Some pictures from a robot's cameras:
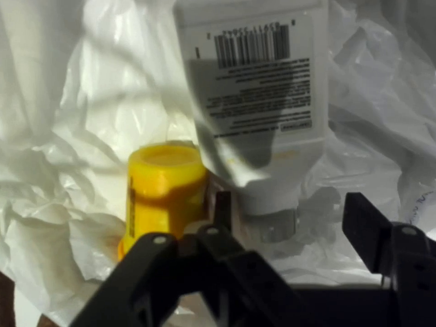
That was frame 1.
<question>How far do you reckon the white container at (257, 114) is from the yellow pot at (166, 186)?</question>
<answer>Roughly 2.0 inches in a straight line.</answer>
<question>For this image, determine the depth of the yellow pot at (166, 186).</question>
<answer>Maybe 5.7 inches.</answer>
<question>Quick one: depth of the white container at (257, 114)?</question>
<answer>Its depth is about 5.2 inches.</answer>
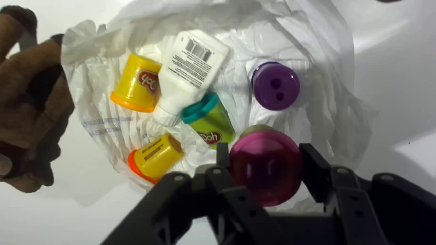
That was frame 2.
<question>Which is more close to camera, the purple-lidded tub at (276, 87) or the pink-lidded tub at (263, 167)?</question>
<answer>Closer: the pink-lidded tub</answer>
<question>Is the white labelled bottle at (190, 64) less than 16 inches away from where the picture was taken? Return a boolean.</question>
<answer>true</answer>
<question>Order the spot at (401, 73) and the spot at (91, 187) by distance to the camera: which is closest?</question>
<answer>The spot at (401, 73) is the nearer one.</answer>
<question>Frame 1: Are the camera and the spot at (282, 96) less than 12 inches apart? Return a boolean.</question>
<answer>true</answer>
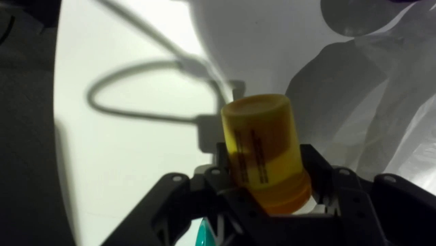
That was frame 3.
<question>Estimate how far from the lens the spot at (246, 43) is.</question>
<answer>The camera is 6.5 inches from the spot at (246, 43).</answer>
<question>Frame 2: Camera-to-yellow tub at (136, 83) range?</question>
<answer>It's roughly 10.8 inches from the lens.</answer>
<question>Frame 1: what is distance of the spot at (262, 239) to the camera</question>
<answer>Somewhere near 6.5 inches.</answer>
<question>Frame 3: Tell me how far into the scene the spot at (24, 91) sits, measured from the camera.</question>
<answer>Roughly 40.4 inches.</answer>
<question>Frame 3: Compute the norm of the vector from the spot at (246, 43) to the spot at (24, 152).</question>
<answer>Roughly 53.5 inches in a straight line.</answer>
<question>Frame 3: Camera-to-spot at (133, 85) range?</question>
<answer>7.1 inches or so.</answer>
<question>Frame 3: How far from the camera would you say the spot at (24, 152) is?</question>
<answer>The depth is 45.3 inches.</answer>
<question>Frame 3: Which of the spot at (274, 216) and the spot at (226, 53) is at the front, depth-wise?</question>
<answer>I'd say the spot at (274, 216).</answer>
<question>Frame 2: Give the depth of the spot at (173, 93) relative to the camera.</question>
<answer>Approximately 11.1 inches.</answer>
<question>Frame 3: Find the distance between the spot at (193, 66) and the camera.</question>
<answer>Looks like 6.8 inches.</answer>
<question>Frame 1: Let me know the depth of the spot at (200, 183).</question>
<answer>Looks like 5.9 inches.</answer>
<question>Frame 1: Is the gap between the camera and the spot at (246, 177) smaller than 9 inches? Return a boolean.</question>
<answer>true</answer>
